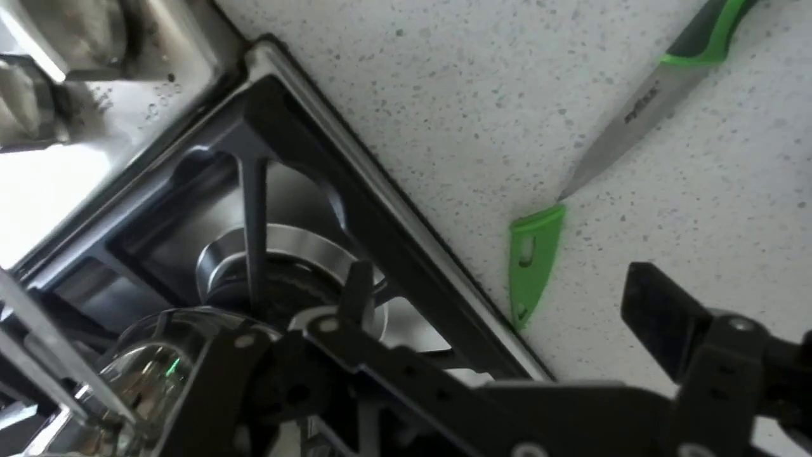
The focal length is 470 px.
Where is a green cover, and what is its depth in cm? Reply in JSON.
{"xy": [536, 229], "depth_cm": 26.9}
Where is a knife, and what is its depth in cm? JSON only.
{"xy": [698, 51], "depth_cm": 20.5}
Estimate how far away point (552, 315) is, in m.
0.313
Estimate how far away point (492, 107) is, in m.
0.238
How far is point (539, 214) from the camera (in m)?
0.268
